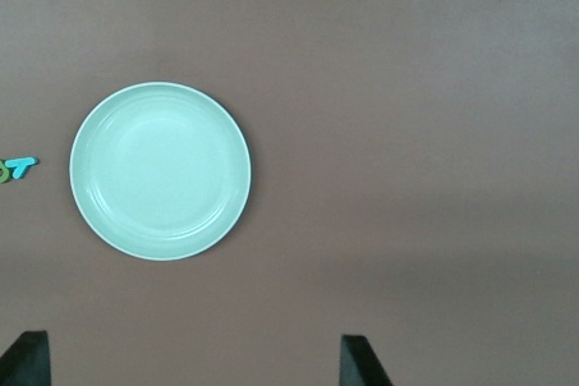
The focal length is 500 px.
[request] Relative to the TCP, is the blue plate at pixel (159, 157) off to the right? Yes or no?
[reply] no
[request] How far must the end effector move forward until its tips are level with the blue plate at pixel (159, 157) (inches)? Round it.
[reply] about 16 inches
